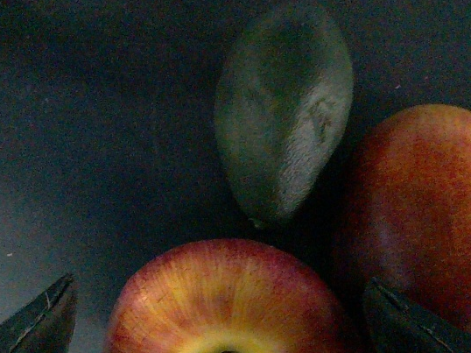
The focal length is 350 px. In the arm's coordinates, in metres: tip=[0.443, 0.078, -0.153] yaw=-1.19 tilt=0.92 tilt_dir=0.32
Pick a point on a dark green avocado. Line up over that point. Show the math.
Dark green avocado: at (284, 110)
Spot straight below the gripper: (218, 289)
Offset right in the picture ≈ 0.024 m
Offset up in the picture ≈ 0.063 m
Picture right, in the arm's axes = (cos(yaw), sin(yaw)) = (cos(-1.19), sin(-1.19)) = (0.372, -0.928)
Picture up, in the arm's axes = (-sin(yaw), cos(yaw)) = (0.928, 0.372)
Move = offset right × picture right + offset up × picture up = 0.024 × (0.372, -0.928) + 0.063 × (0.928, 0.372) = (0.067, 0.001) m
New position = tip + move = (0.443, 0.078) + (0.067, 0.001) = (0.510, 0.079) m
Distance to move = √(0.067² + 0.001²) = 0.067 m
Lined up already (within 0.02 m)? 0.067 ≥ 0.02, so no
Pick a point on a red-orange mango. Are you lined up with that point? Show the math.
Red-orange mango: at (414, 198)
Spot straight below the gripper: (218, 289)
Offset right in the picture ≈ 0.066 m
Offset up in the picture ≈ 0.032 m
Picture right, in the arm's axes = (cos(yaw), sin(yaw)) = (cos(-1.19), sin(-1.19)) = (0.372, -0.928)
Picture up, in the arm's axes = (-sin(yaw), cos(yaw)) = (0.928, 0.372)
Move = offset right × picture right + offset up × picture up = 0.066 × (0.372, -0.928) + 0.032 × (0.928, 0.372) = (0.054, -0.049) m
New position = tip + move = (0.443, 0.078) + (0.054, -0.049) = (0.497, 0.029) m
Distance to move = √(0.054² + (-0.049)²) = 0.073 m
Lined up (within 0.02 m)? 0.073 ≥ 0.02, so no
